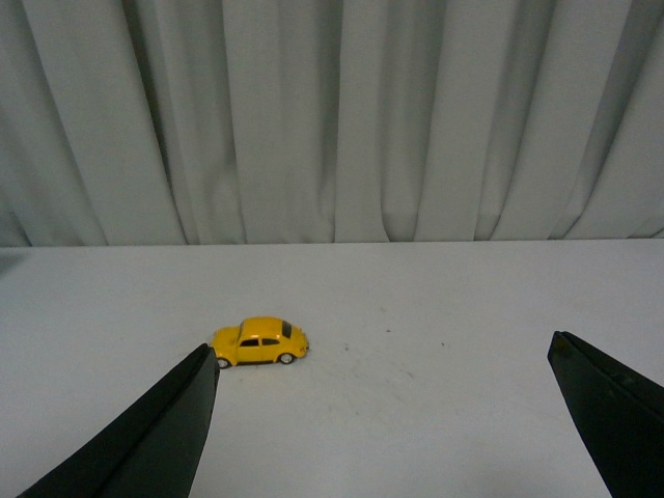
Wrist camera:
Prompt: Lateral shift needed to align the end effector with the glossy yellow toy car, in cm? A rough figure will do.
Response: left: 7

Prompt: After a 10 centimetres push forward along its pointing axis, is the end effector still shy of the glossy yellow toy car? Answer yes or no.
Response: Yes.

